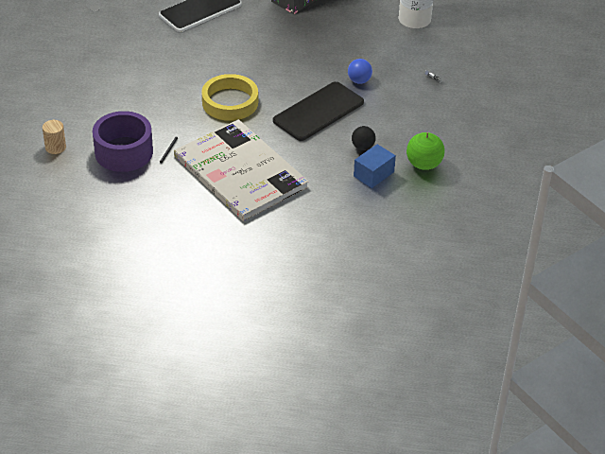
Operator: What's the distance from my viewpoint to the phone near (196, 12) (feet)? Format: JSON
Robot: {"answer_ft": 8.2}
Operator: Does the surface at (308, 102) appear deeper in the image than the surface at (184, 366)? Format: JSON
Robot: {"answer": true}
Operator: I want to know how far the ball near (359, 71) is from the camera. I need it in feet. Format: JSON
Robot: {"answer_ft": 7.7}
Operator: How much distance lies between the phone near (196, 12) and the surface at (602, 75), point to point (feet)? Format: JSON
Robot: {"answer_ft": 2.4}
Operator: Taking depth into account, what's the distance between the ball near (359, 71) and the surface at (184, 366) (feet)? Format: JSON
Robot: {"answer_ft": 2.2}
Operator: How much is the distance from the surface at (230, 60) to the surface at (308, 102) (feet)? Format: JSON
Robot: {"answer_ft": 0.6}
